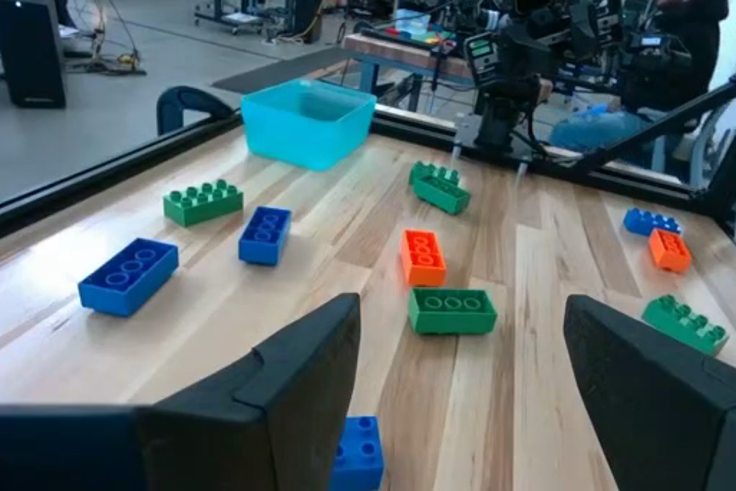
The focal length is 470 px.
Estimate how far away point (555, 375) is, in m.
0.351
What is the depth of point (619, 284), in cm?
49.1
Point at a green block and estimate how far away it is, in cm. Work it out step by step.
Position in the image: (454, 310)
Edges: (408, 310), (495, 310)
Apparent span = 495 - 408 = 87 px
Real span ≈ 6.9 cm
Distance = focal length · real span / apparent span = 470 · 6.9 / 87 = 37.3 cm
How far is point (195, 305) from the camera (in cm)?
33.9
